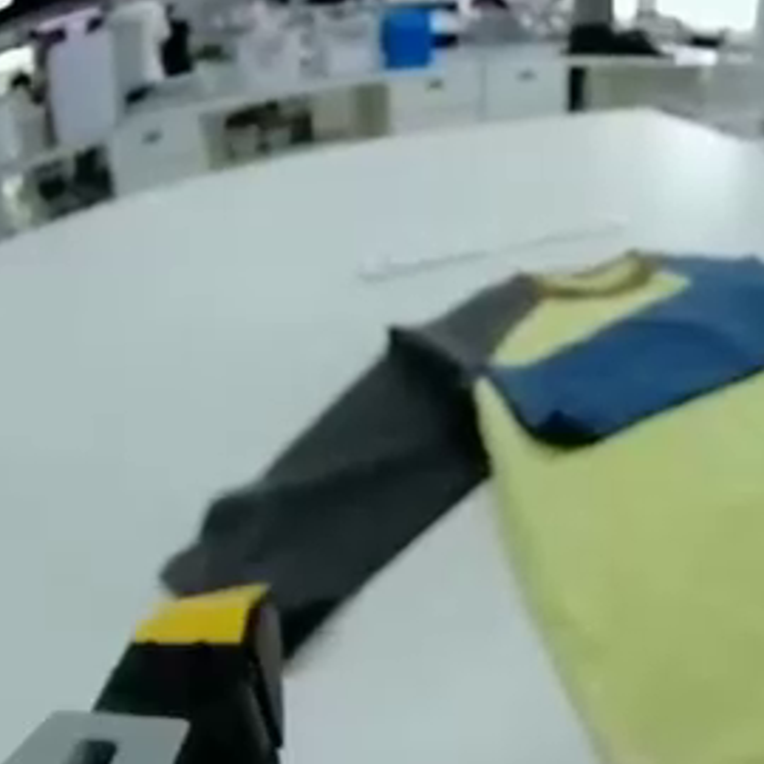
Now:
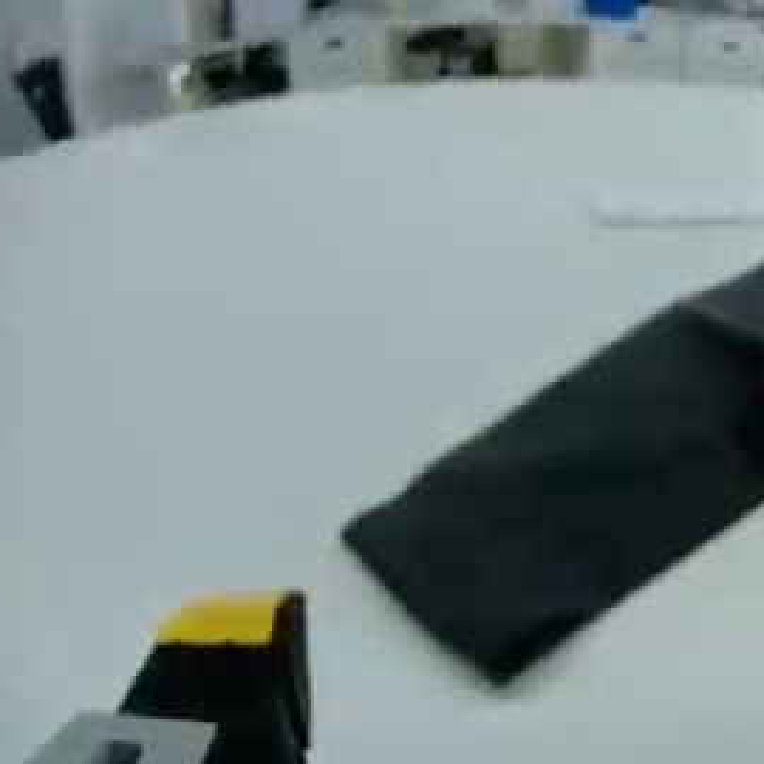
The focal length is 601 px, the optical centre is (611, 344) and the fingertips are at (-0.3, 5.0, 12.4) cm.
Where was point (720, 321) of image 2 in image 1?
[426, 352]
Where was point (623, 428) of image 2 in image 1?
[351, 452]
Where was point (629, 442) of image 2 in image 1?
[354, 463]
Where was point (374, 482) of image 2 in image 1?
[178, 531]
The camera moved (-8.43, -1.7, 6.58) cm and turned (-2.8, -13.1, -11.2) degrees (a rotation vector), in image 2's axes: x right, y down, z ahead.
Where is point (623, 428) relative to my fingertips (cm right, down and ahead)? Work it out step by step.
In image 1: (351, 452)
Lens distortion: too large to triangulate
Depth by eye ≈ 28.6 cm
Right of the camera = (x - centre x) * depth / focal length = (623 - 611) * 28.6 / 601 = 0.6 cm
Down from the camera = (y - centre y) * depth / focal length = (428 - 344) * 28.6 / 601 = 4.0 cm
From the fingertips = (right, down, depth) - fingertips = (0.6, 4.0, 28.6) - (-0.3, 5.0, 12.4) = (0.9, -1.0, 16.2) cm
Between the fingers? no
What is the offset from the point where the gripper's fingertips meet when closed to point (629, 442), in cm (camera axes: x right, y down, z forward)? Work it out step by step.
In image 1: (354, 463)
Lens distortion: too large to triangulate
Depth by eye ≈ 27.8 cm
Right of the camera = (x - centre x) * depth / focal length = (629 - 611) * 27.8 / 601 = 0.8 cm
Down from the camera = (y - centre y) * depth / focal length = (442 - 344) * 27.8 / 601 = 4.5 cm
From the fingertips = (right, down, depth) - fingertips = (0.8, 4.5, 27.8) - (-0.3, 5.0, 12.4) = (1.1, -0.5, 15.4) cm
Between the fingers? no
